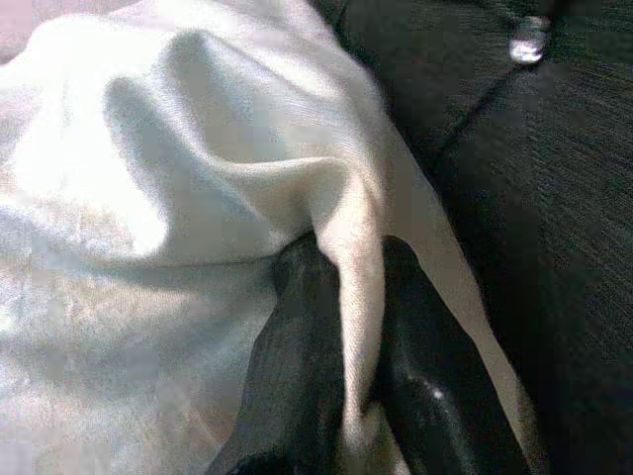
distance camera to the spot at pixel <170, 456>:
7.4 centimetres.
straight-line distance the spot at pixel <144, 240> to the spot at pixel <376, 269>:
4.5 centimetres.
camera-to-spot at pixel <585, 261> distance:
16.6 centimetres.
